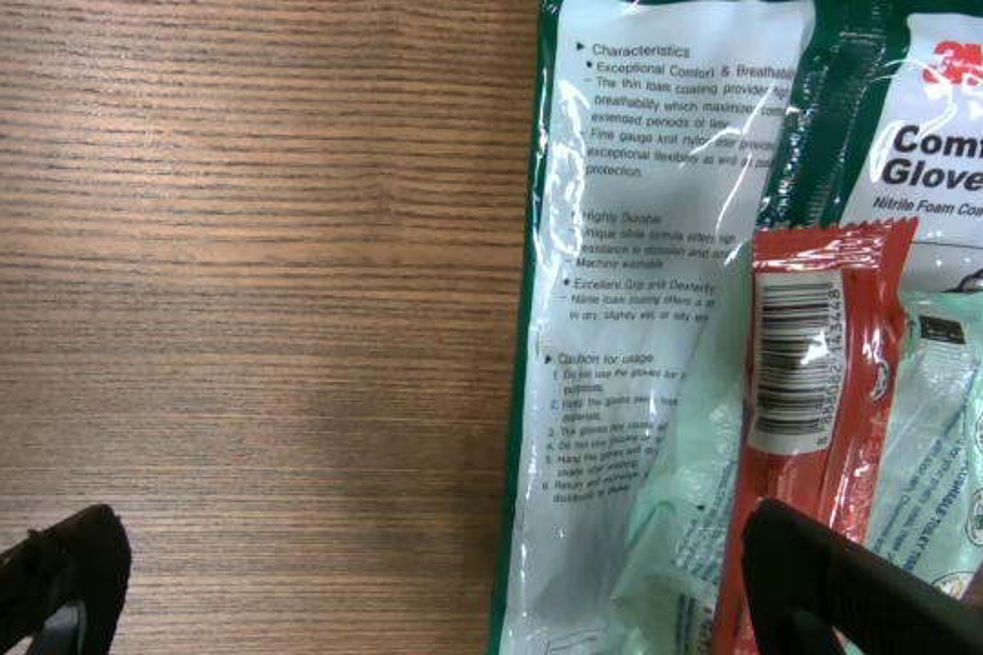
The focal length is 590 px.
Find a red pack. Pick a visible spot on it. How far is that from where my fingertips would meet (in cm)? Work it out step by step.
Where the fingertips would meet: pixel (432, 538), depth: about 9.5 cm
Red pack: pixel (829, 312), depth: about 9.8 cm
Ahead = object depth - fingertip depth = 9.8 - 9.5 = 0.3 cm
Right of the fingertips: about 6.7 cm
Down from the fingertips: about -3.7 cm
Distance = sqrt(ahead^2 + right^2 + down^2) = sqrt(0.3^2 + 6.7^2 + (-3.7)^2) = 7.7 cm
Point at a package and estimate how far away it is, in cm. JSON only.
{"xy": [667, 73], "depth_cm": 12.3}
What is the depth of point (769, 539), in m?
0.082
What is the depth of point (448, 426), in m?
0.156
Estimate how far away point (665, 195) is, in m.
0.128
